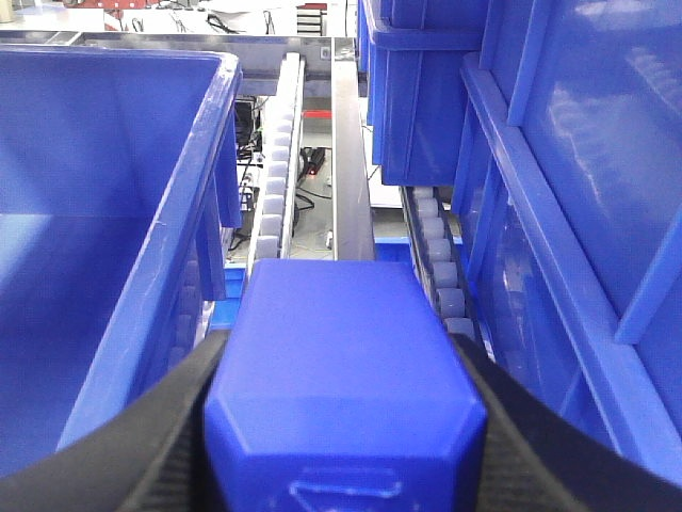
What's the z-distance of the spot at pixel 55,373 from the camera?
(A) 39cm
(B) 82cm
(A) 39cm
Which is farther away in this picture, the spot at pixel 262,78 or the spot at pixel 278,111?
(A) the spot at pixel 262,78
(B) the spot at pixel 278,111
(A) the spot at pixel 262,78
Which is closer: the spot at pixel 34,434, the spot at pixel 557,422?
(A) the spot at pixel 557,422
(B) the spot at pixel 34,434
(A) the spot at pixel 557,422
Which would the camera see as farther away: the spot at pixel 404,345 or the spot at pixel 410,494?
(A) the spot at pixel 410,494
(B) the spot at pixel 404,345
(B) the spot at pixel 404,345
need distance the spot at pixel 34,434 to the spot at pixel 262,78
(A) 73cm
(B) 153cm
(A) 73cm
